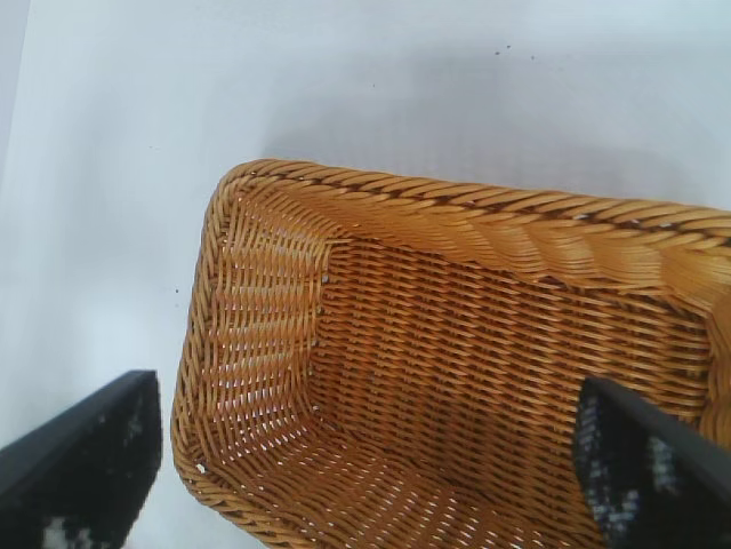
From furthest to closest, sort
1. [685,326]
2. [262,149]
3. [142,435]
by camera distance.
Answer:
1. [262,149]
2. [685,326]
3. [142,435]

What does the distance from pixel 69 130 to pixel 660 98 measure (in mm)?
439

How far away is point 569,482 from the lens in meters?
0.25

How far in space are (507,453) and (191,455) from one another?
0.467ft

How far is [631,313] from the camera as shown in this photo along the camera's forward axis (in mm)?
243

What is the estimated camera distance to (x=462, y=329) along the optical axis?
11.14 inches

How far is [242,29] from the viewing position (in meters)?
0.38

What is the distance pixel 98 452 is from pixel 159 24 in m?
0.40

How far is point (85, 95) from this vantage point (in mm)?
472

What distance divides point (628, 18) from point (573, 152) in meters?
0.06

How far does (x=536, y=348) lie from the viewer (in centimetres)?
26.1

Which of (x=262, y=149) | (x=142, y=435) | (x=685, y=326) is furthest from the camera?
(x=262, y=149)

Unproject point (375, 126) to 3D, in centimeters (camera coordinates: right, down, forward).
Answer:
(0.2, -7.4, 32.4)

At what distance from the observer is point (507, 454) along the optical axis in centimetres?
26.8

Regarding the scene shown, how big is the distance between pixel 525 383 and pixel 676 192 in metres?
0.10

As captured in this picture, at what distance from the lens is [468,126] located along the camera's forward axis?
294mm

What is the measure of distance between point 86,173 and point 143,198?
0.08m

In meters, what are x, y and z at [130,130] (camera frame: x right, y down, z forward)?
(-0.180, -0.097, 0.439)

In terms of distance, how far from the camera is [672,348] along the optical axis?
0.24 m

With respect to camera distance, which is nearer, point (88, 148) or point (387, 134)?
point (387, 134)

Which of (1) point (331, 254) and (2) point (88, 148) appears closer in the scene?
(1) point (331, 254)

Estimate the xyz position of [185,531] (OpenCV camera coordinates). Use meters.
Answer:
(-0.122, 0.177, 0.386)
